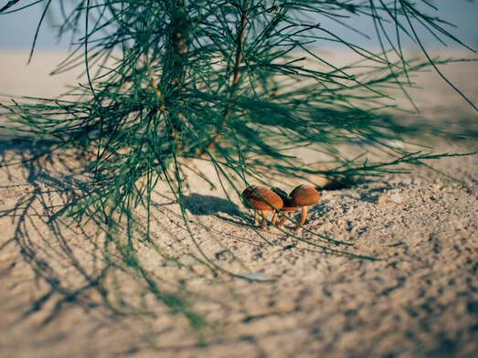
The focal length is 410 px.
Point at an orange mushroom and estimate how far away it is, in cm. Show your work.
Pixel: (262, 202)
Opposite edges: (249, 187), (274, 223)
Apparent span = sqrt((274 - 249)^2 + (223 - 187)^2) = 44 px
Real span: about 3.1 cm
Depth = focal length * real span / apparent span = 410 * 3.1 / 44 = 28.9 cm
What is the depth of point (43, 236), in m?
0.287
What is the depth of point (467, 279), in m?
0.242
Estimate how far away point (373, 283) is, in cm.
24.5
